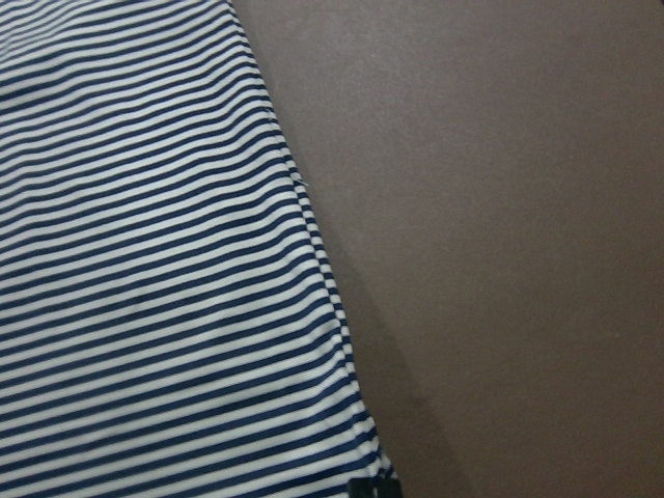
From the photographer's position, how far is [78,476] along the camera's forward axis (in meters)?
0.177

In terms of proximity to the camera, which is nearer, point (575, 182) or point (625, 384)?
point (625, 384)

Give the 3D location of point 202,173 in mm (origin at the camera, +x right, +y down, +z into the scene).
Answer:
(-57, -32, 208)

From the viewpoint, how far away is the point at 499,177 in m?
0.197

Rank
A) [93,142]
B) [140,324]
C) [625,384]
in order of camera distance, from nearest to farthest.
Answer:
[625,384], [140,324], [93,142]

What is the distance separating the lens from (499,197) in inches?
7.66

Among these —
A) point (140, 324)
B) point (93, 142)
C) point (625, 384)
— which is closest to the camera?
point (625, 384)

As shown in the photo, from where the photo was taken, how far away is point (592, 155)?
0.196 metres

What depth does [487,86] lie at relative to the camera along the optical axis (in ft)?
0.689

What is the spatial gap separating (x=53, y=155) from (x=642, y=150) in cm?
25.7

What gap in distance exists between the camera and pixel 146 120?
22.1cm

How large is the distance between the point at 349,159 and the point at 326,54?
0.055 m

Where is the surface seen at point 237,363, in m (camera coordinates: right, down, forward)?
(-0.036, 0.044, 0.181)

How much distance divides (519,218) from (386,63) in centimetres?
9.2

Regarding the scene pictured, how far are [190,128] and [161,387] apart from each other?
11.2 cm

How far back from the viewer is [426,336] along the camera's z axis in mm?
182

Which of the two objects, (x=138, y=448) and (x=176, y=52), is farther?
(x=176, y=52)

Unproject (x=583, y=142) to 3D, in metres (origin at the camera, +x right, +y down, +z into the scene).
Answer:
(0.103, -0.043, 0.198)

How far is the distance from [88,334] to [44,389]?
0.087ft

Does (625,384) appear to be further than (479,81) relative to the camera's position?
No

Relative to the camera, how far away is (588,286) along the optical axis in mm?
181

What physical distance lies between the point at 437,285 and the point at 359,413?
5.7cm

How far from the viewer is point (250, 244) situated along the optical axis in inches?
7.66
